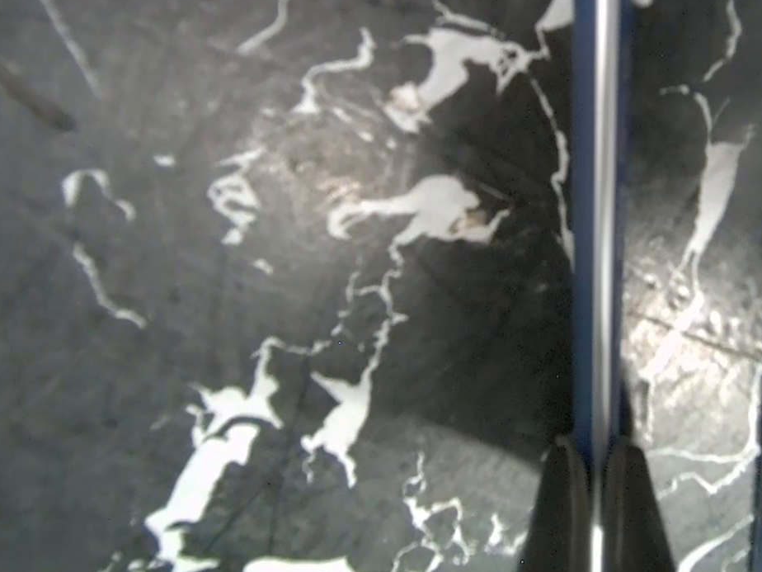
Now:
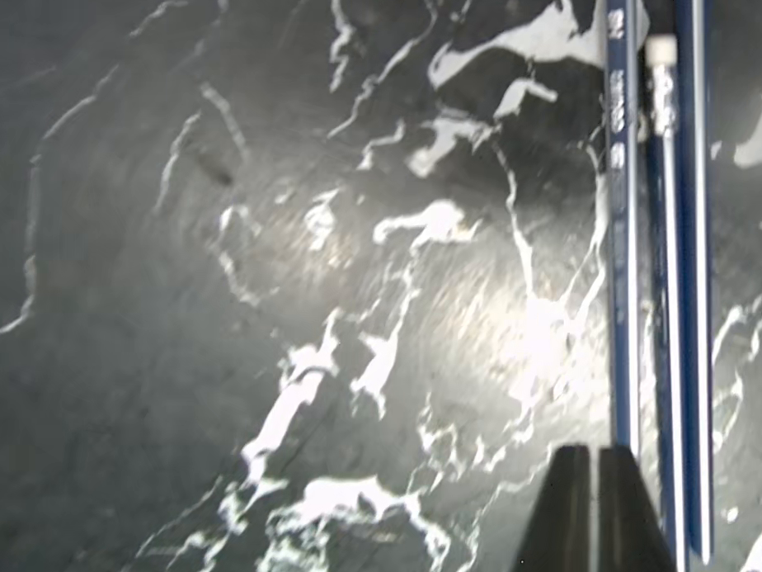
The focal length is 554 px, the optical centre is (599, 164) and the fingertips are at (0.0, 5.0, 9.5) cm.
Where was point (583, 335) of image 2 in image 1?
[658, 384]
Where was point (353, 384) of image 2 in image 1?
[305, 441]
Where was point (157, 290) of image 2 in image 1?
out of view
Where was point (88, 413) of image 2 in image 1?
out of view
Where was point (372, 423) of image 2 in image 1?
[337, 493]
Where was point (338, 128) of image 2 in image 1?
[255, 38]
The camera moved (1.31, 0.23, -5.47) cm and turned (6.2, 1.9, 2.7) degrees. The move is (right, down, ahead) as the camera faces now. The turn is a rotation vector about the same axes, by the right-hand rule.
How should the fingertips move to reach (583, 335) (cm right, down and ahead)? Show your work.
Match in image 1: (658, 384)
Lens distortion: small
Corrected for the turn = (658, 384) rotated by (-6.2, -1.9, -2.7) degrees = (654, 453)
Disparity in y = 453 - 335 = 118 px
Pixels from centre = 453 - 164 = 289 px
Depth = (focal length * move down - pixels from centre * move ahead) / disparity = (554 * 0.23 - 289 * (-5.47)) / 118 = (127.42 - (-1580.83)) / 118 = 1708.25 / 118 = 14.5 cm
Right of the camera: about -0.4 cm
Down from the camera: about 4.2 cm
From the fingertips = (right, down, depth) - fingertips = (-0.4, 4.2, 14.5) - (0.0, 5.0, 9.5) = (-0.4, -0.8, 5.0) cm
Between the fingers? no
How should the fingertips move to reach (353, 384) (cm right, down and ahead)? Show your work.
Match in image 1: (305, 441)
Lens distortion: small
Corrected for the turn = (305, 441) rotated by (-6.2, -1.9, -2.7) degrees = (277, 542)
Disparity in y = 542 - 384 = 158 px
Pixels from centre = 542 - 164 = 378 px
Depth = (focal length * move down - pixels from centre * move ahead) / disparity = (554 * 0.23 - 378 * (-5.47)) / 158 = (127.42 - (-2067.66)) / 158 = 2195.08 / 158 = 13.9 cm
Right of the camera: about -6.2 cm
Down from the camera: about 5.2 cm
From the fingertips = (right, down, depth) - fingertips = (-6.2, 5.2, 13.9) - (0.0, 5.0, 9.5) = (-6.2, 0.2, 4.4) cm
Between the fingers? no
